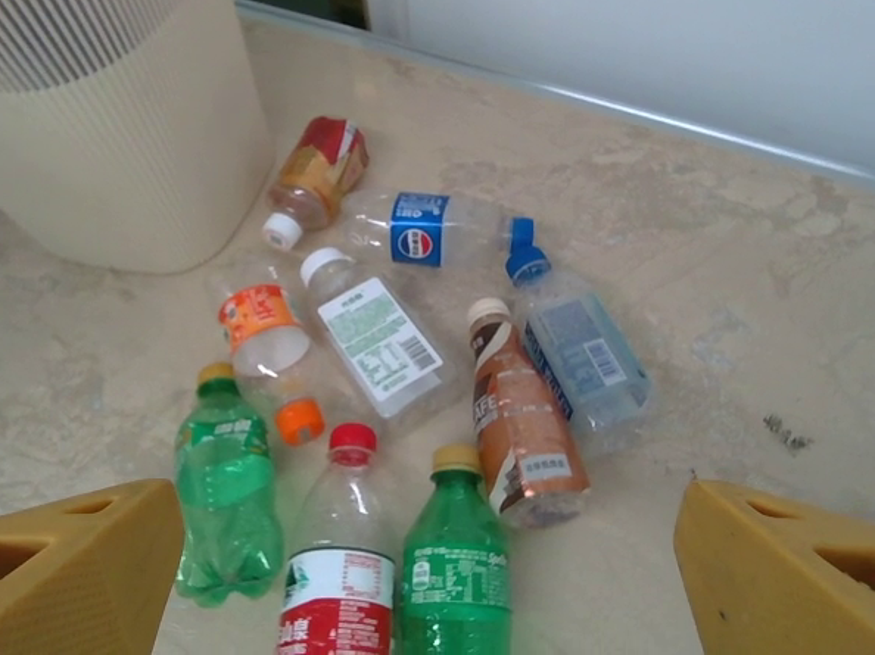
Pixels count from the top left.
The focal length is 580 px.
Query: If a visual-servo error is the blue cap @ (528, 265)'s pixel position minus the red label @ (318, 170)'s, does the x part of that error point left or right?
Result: right
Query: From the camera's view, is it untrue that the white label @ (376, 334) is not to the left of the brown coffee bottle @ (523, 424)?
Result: yes
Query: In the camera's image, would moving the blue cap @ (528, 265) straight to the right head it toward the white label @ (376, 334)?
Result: no
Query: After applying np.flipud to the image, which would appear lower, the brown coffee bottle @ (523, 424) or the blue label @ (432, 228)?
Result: the blue label
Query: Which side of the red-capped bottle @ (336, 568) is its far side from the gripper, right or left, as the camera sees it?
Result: left
